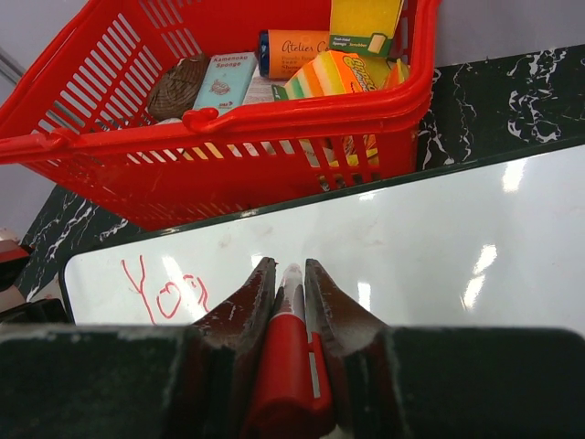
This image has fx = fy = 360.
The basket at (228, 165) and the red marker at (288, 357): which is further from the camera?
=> basket
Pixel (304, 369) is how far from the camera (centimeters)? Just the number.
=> 7.5
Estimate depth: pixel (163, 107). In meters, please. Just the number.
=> 0.497
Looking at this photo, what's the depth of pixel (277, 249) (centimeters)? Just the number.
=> 24.3
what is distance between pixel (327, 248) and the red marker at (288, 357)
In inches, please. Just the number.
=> 6.2
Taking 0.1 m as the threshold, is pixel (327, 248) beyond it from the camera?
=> yes
